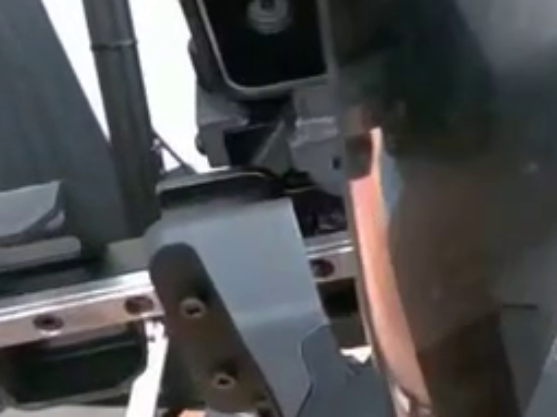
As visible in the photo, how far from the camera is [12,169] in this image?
2.925 metres

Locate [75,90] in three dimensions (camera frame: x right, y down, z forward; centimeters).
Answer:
(-91.8, -54.0, 345.7)

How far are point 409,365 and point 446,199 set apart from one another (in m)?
0.019

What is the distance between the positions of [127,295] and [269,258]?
1.22 inches

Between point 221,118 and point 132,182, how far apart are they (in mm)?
583

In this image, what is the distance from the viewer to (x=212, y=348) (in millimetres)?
144

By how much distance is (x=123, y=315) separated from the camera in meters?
0.151

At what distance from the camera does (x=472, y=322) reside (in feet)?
0.206

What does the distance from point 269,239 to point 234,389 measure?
32mm

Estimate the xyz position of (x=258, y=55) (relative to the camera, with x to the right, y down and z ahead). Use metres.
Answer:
(-0.004, -0.033, 0.159)

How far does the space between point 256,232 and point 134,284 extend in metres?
0.028

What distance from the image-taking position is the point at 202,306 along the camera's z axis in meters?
0.144

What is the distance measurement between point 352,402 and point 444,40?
4.6 cm

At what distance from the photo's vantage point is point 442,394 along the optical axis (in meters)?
0.068

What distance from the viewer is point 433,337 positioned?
6.5cm

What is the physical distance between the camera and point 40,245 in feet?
0.494

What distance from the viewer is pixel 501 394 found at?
6.7cm

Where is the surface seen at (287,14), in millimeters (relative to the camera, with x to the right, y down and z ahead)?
(3, -41, 154)
